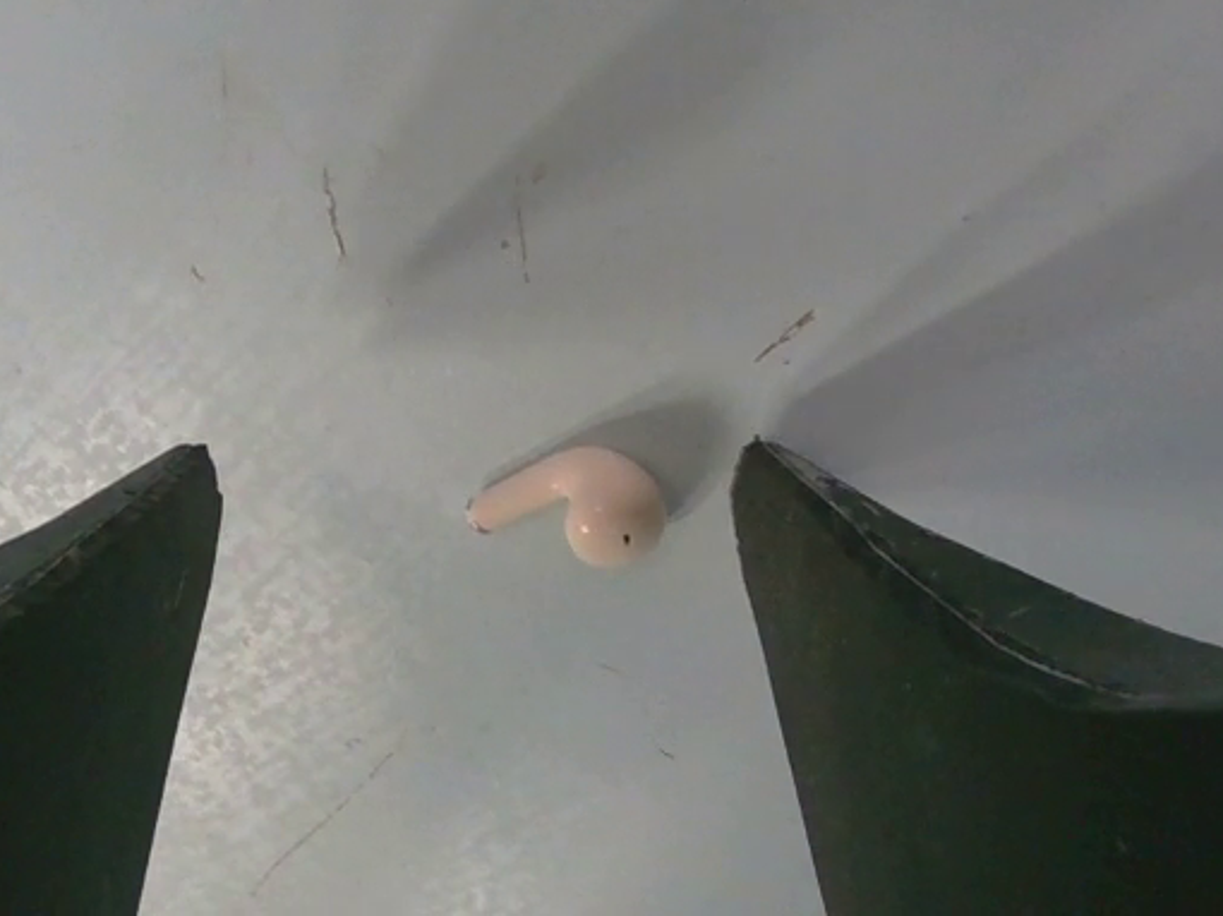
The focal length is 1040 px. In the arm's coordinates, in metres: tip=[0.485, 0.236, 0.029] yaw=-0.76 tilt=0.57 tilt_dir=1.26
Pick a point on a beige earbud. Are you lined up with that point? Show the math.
Beige earbud: at (617, 519)
Spot straight below the gripper: (499, 426)
Gap right in the image ≈ 0.020 m
Gap up in the image ≈ -0.012 m
Image right, in the arm's axes = (cos(yaw), sin(yaw)) = (cos(-0.76), sin(-0.76)) = (0.725, -0.689)
Image up, in the arm's axes = (-sin(yaw), cos(yaw)) = (0.689, 0.725)
Move = gap right × image right + gap up × image up = 0.020 × (0.725, -0.689) + (-0.012) × (0.689, 0.725) = (0.006, -0.022) m
New position = tip + move = (0.485, 0.236) + (0.006, -0.022) = (0.491, 0.214) m
Length of the move = √(0.006² + (-0.022)²) = 0.023 m
Lined up (within 0.02 m)? 0.023 ≥ 0.02, so no
